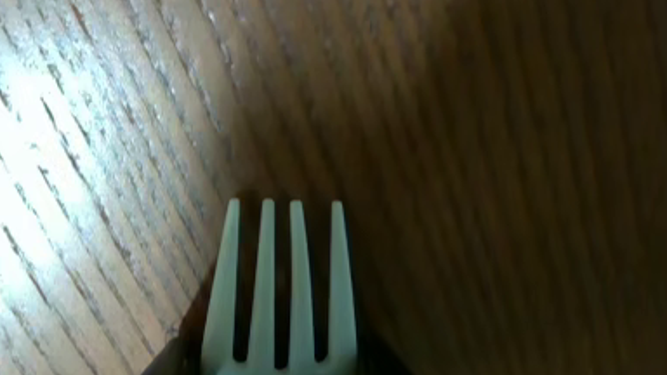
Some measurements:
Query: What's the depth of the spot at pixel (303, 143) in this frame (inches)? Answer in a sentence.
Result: The distance between the lens and the spot at pixel (303, 143) is 3.2 in.
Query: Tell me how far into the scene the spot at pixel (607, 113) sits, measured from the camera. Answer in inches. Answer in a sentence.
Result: The z-distance from the camera to the spot at pixel (607, 113) is 3.4 in.
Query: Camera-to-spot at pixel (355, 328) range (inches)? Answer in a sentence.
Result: Relative to the camera, the spot at pixel (355, 328) sits at a depth of 3.4 in.
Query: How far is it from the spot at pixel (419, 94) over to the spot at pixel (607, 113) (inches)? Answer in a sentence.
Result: Taking depth into account, the spot at pixel (419, 94) and the spot at pixel (607, 113) are 1.1 in apart.
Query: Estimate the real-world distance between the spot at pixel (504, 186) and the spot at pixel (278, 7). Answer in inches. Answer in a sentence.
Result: A string stretched from the spot at pixel (504, 186) to the spot at pixel (278, 7) would measure 1.7 in.
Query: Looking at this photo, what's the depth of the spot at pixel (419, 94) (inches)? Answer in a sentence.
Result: In this image, the depth of the spot at pixel (419, 94) is roughly 3.2 in.
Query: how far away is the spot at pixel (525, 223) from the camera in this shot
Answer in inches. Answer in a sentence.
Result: The camera is separated from the spot at pixel (525, 223) by 3.6 in.
